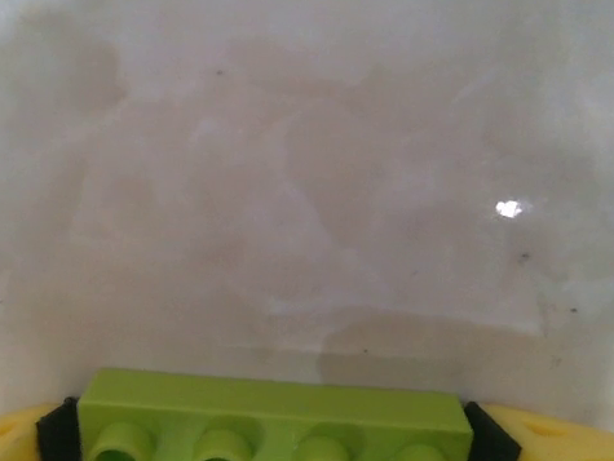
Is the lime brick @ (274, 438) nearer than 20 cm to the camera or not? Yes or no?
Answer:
Yes
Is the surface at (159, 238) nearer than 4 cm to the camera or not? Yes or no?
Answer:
No
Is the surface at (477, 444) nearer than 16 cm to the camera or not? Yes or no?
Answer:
Yes
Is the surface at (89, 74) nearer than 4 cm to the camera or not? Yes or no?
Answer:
No
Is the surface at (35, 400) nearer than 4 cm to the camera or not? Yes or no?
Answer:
No
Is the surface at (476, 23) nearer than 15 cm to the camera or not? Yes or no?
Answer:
Yes
